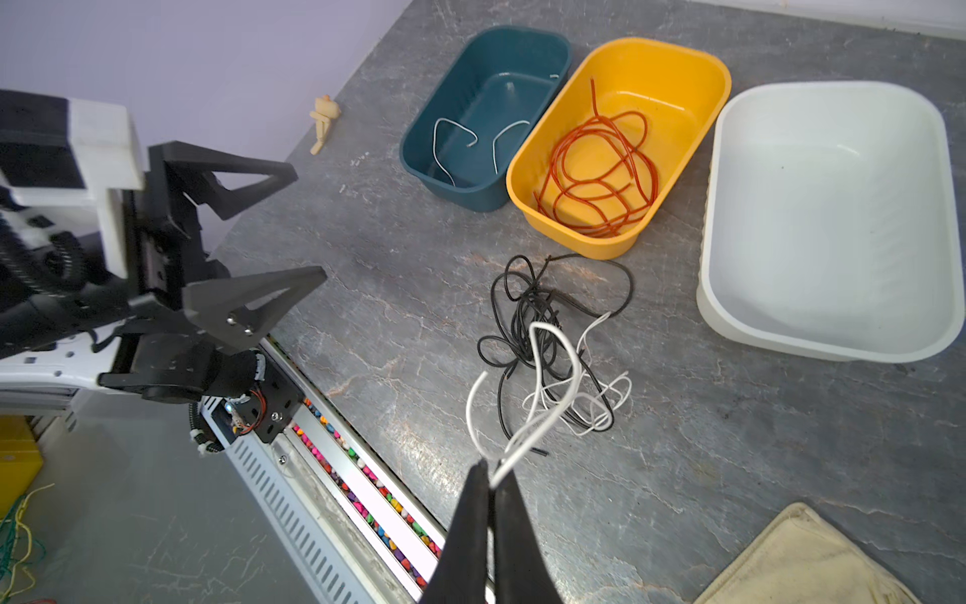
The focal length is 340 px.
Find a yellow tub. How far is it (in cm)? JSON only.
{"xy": [655, 78], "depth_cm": 41.5}
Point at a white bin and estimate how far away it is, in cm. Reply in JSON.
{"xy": [833, 265], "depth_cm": 32.4}
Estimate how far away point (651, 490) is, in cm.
30.7
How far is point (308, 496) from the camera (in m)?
0.40
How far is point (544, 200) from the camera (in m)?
0.43
